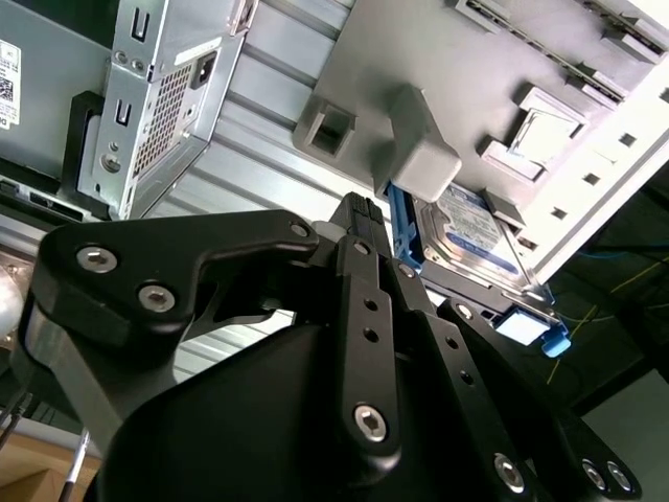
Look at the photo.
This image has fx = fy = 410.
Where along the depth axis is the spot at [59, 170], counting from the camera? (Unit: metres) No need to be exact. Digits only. 0.21
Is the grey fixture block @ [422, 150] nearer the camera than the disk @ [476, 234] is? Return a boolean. True
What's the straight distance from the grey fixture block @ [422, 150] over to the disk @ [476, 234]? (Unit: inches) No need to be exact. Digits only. 4
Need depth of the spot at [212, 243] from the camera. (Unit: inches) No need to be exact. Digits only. 4
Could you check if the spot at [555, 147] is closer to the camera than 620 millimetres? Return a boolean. True
